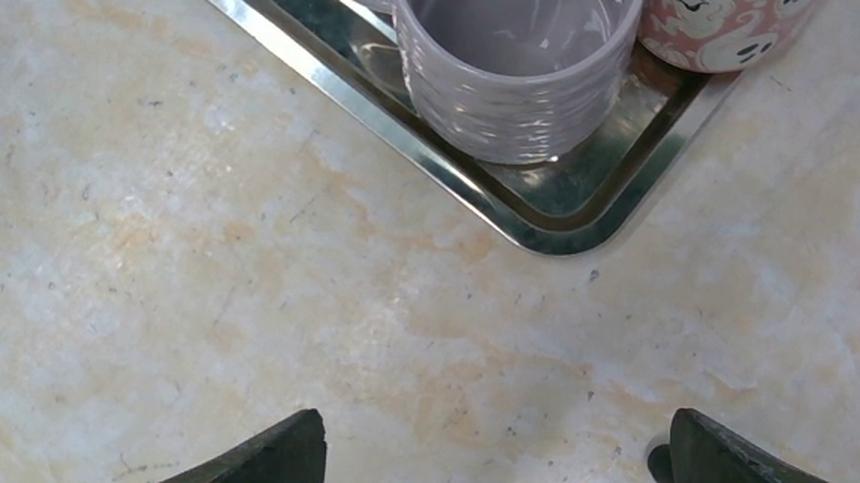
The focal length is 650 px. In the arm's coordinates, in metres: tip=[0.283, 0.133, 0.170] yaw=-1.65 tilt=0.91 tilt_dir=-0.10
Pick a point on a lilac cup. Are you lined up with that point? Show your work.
Lilac cup: pixel (515, 45)
Spot straight below the gripper: (492, 392)
Error right in the image ≈ 0.009 m
Error up in the image ≈ 0.163 m
Image right, in the arm's axes = (cos(yaw), sin(yaw)) = (cos(-1.65), sin(-1.65)) = (-0.079, -0.997)
Image up, in the arm's axes = (-sin(yaw), cos(yaw)) = (0.997, -0.079)
Move = error right × image right + error up × image up = 0.009 × (-0.079, -0.997) + 0.163 × (0.997, -0.079) = (0.162, -0.022) m
Target = tip + move = (0.283, 0.133) + (0.162, -0.022) = (0.445, 0.111) m
Distance to move = √(0.162² + (-0.022)²) = 0.163 m
Lined up (within 0.02 m)? 0.163 ≥ 0.02, so no
